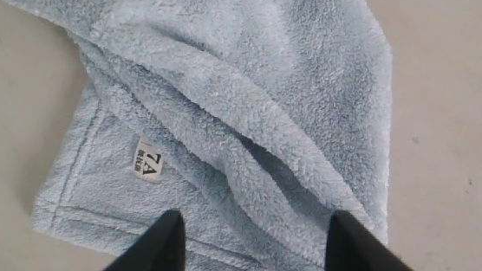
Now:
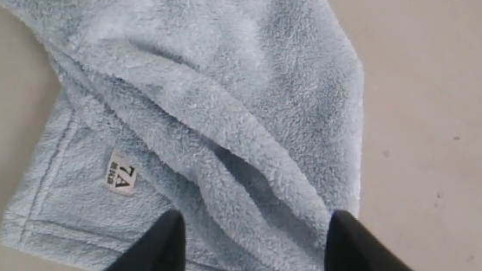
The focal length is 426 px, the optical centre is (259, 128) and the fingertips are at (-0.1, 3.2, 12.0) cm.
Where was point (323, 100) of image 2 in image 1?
[350, 84]
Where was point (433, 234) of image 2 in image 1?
[464, 221]
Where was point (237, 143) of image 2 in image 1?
[259, 132]
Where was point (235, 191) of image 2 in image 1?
[262, 179]
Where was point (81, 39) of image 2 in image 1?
[103, 25]
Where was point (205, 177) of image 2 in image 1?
[231, 166]
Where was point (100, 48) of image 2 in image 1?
[122, 32]
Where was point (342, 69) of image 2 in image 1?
[370, 53]
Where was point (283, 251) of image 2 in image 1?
[311, 239]
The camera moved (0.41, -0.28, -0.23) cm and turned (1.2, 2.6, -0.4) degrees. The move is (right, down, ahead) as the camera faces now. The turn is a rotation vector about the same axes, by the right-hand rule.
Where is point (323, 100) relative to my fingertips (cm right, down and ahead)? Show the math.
Match in image 1: (350, 84)
Lens distortion: small
Without the rotation = (350, 84) rotated by (-1.2, -2.6, 0.4) degrees = (330, 94)
Disparity in x = 330 − 323 = 7 px, too small to triangulate
Estimated depth ≈ 26.9 cm
Right of the camera = (x − centre x) × depth / focal length = (323 − 259) × 26.9 / 426 = 4.0 cm
Down from the camera = (y − centre y) × depth / focal length = (100 − 128) × 26.9 / 426 = -1.8 cm
Offset = (right, down, depth) − fingertips = (4.0, -1.8, 26.9) − (-0.1, 3.2, 12.0) = (4.1, -5.0, 14.9) cm
Is that point where the fingertips would close? no
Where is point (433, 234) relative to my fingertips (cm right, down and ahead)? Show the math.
Match in image 1: (464, 221)
Lens distortion: small
Without the rotation = (464, 221) rotated by (-1.2, -2.6, 0.4) degrees = (441, 230)
Disparity in x = 441 − 433 = 8 px, too small to triangulate
Estimated depth ≈ 25.6 cm
Right of the camera ≈ 10.3 cm
Down from the camera ≈ 6.3 cm
Offset = (right, down, depth) − fingertips = (10.3, 6.3, 25.6) − (-0.1, 3.2, 12.0) = (10.4, 3.1, 13.6) cm
Is that point where the fingertips would close? no
